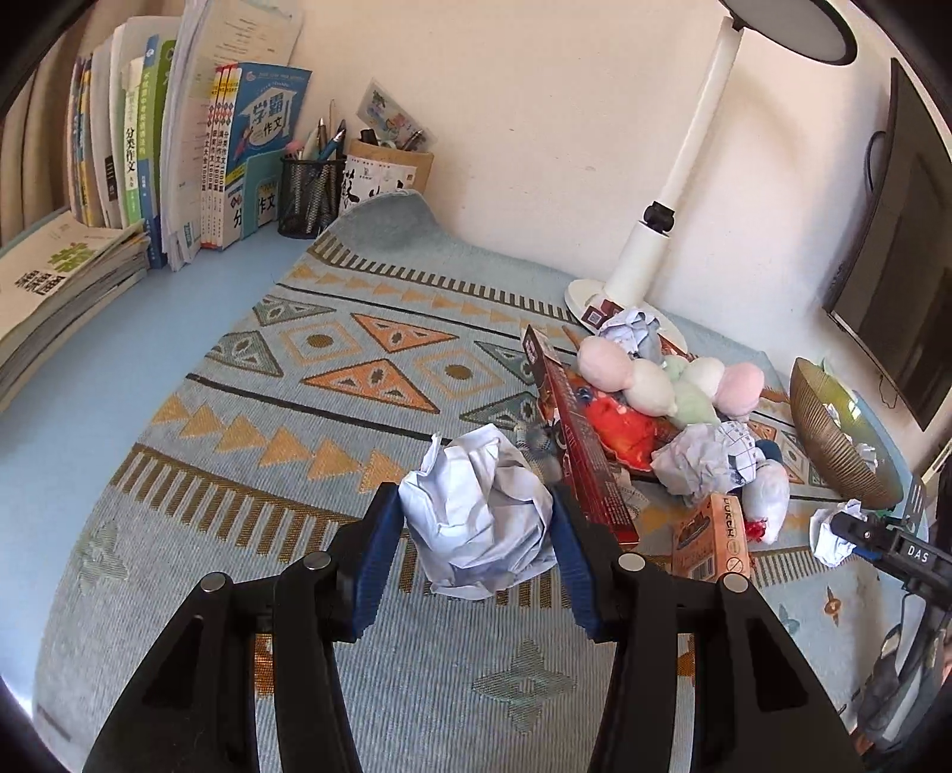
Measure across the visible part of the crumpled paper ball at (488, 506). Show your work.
Physical span ~ 4.3 cm
Endpoints: (410, 535), (545, 486)
Span in the image = sqrt((545 - 410)**2 + (535 - 486)**2) = 144 px
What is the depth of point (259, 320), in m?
0.24
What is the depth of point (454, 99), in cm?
32.5
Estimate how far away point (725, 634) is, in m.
0.05
